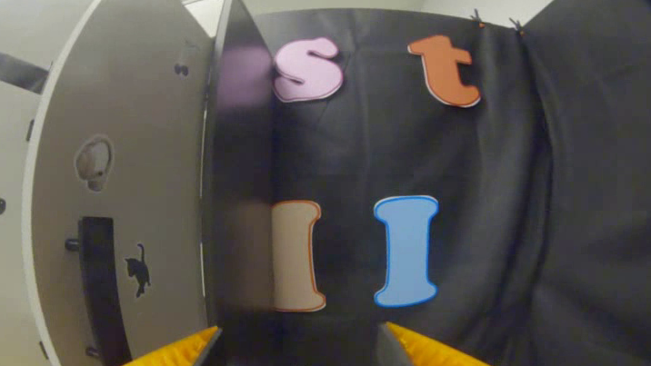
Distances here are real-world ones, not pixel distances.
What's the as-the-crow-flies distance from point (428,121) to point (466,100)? 142 mm
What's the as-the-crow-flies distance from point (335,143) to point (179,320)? 539 mm
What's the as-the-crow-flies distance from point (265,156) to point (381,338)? 537 mm
